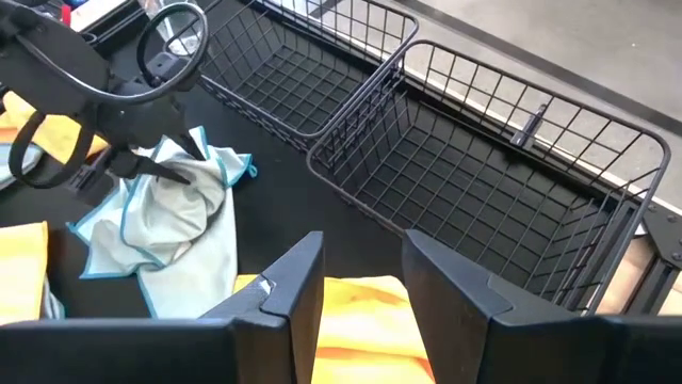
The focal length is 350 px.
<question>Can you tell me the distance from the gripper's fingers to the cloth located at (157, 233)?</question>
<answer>36.7 centimeters.</answer>
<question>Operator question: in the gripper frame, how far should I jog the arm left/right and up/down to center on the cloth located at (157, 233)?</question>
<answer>Left 22.1 centimeters, down 13.2 centimeters.</answer>
